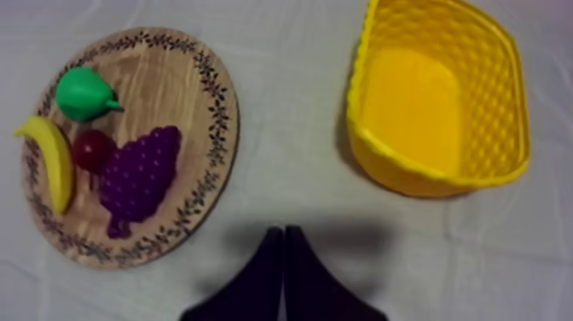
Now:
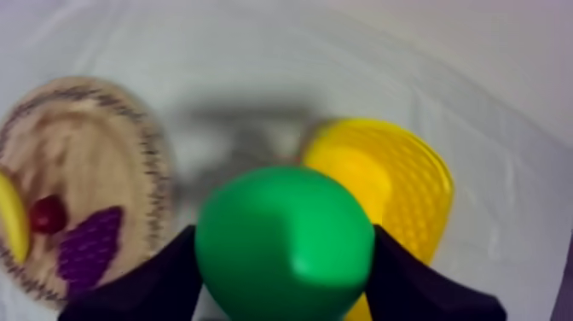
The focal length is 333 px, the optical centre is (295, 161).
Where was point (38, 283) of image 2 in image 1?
[79, 235]
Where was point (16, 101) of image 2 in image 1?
[68, 65]
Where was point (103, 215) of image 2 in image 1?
[158, 131]
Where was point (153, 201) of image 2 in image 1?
[212, 114]
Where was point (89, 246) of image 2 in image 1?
[140, 158]
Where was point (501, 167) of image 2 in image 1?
[554, 66]
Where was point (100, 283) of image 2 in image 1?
[151, 213]
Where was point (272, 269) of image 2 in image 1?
moved
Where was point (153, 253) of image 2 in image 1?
[215, 169]
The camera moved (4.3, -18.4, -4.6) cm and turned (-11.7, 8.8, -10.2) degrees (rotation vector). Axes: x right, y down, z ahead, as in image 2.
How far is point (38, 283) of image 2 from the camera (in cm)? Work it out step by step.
Same point in image 1: (79, 235)
Lens distortion: too large to triangulate
Depth ~ 31.9 cm
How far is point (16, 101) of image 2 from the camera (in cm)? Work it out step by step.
Same point in image 1: (68, 65)
Lens distortion: too large to triangulate
Depth ~ 33.3 cm
